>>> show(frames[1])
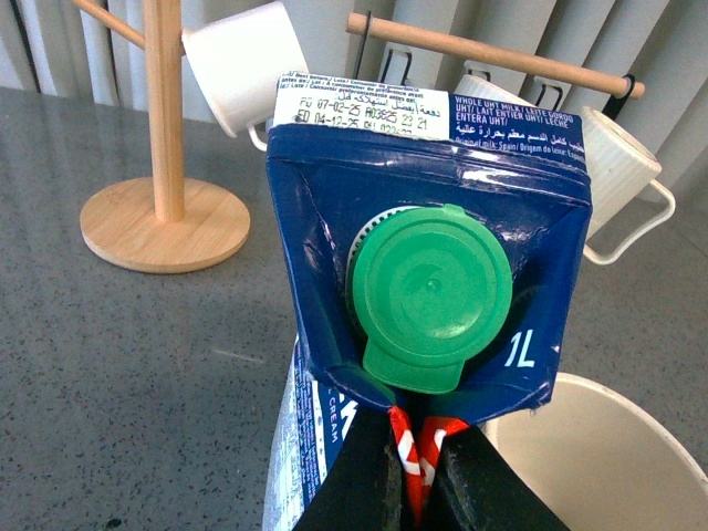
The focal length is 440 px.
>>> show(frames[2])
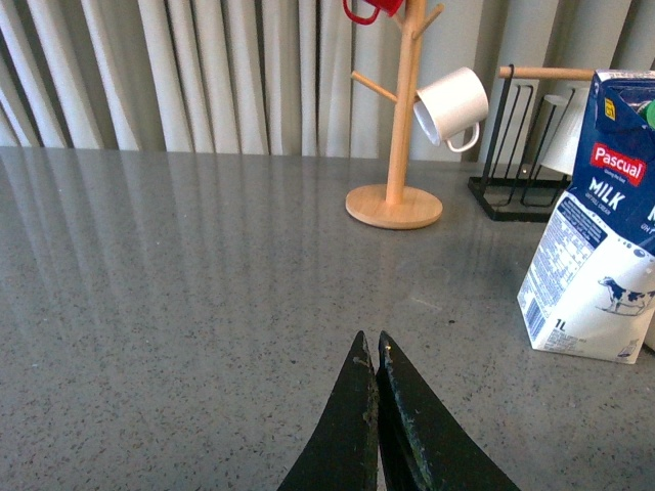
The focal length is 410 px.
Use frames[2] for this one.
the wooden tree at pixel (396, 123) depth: 48.2 cm
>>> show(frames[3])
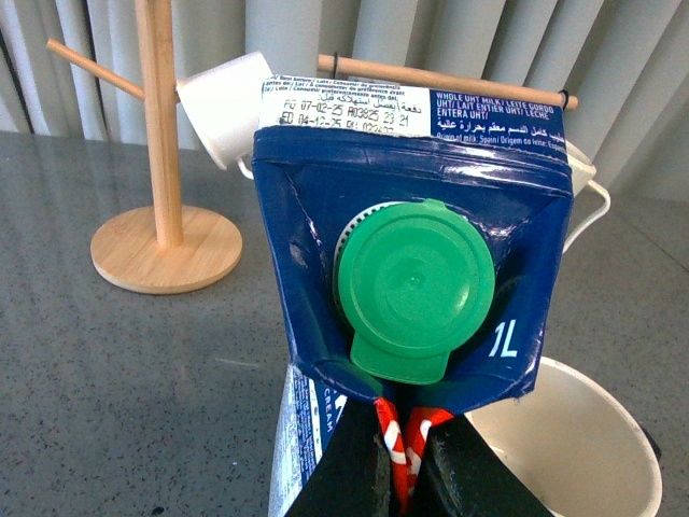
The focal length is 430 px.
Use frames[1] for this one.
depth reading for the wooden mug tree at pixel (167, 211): 34.5 cm
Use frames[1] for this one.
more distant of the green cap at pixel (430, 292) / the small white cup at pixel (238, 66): the small white cup
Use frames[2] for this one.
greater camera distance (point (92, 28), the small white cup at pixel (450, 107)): point (92, 28)
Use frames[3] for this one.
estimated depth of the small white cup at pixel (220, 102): 30.0 cm
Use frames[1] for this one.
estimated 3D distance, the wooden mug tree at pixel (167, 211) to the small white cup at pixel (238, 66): 13.2 cm
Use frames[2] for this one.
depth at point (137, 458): 22.7 cm
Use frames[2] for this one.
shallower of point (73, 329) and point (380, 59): point (73, 329)
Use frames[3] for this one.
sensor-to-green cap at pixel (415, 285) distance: 7.7 cm
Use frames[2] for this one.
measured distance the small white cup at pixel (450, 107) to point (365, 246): 18.2 cm
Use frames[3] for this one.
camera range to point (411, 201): 8.5 cm
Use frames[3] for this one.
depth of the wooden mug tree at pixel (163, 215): 36.2 cm
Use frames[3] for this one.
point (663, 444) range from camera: 31.7 cm
